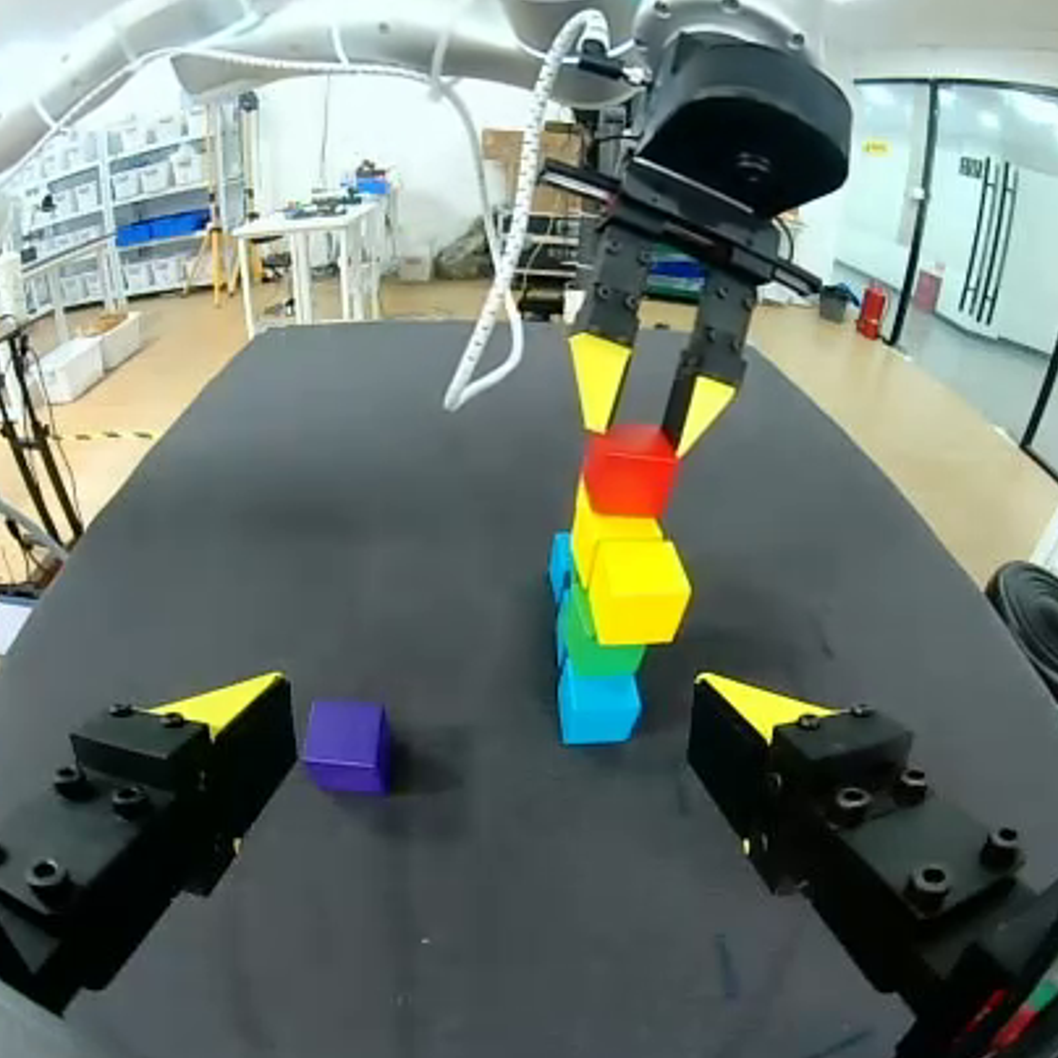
- Please check if the red cube at (627, 470)'s width goes beyond 2 cm.
= yep
- What's the depth to the yellow cube at (637, 593)? In cm, please. Just the number.
= 19.2
